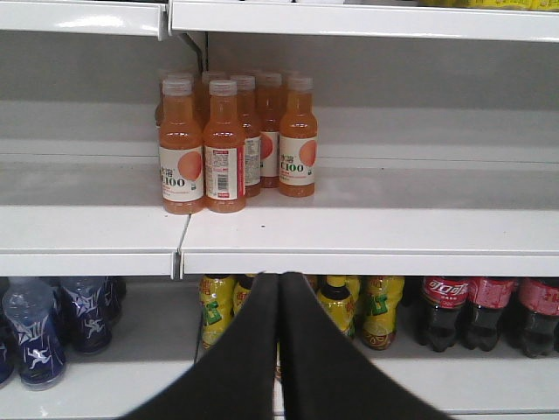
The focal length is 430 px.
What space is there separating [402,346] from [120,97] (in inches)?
28.52

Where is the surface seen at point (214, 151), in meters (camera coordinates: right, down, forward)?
(-0.095, -0.066, 0.638)

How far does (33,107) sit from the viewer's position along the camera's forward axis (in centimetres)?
82.8

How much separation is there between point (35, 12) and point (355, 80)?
0.564 metres

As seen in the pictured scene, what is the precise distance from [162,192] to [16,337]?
32.5cm

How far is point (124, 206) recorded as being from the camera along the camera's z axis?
0.688 m

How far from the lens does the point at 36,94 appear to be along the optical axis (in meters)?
0.820

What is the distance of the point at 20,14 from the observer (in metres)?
0.443

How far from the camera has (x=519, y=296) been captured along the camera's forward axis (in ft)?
2.668

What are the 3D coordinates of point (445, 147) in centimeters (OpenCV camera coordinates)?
(34.4, -10.2, 89.9)

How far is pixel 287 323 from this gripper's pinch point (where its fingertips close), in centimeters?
2.9

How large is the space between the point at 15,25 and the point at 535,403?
923 mm

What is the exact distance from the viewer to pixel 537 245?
0.616 meters

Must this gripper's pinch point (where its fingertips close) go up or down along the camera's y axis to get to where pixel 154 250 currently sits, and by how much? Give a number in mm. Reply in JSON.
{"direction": "down", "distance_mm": 41}

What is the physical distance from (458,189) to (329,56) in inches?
13.63

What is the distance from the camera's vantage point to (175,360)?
79.6 centimetres

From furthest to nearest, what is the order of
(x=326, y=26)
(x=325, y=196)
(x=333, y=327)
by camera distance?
(x=325, y=196) > (x=326, y=26) > (x=333, y=327)

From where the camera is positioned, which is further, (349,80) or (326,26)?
(349,80)

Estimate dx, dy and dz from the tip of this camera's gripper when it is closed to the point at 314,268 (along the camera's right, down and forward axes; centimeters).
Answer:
(4.8, 6.6, 46.2)

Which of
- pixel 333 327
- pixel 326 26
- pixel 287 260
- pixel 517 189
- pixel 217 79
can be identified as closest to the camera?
pixel 333 327

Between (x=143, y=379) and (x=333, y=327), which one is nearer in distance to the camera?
(x=333, y=327)

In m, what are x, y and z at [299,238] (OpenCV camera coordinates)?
(0.029, 0.059, 0.611)

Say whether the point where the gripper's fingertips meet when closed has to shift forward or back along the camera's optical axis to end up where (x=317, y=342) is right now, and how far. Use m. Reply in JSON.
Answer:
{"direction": "back", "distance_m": 0.039}

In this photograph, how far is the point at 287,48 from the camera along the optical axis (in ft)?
2.676

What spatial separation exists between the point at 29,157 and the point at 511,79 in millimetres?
954

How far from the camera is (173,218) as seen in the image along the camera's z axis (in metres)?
0.656

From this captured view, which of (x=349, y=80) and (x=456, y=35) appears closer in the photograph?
(x=456, y=35)
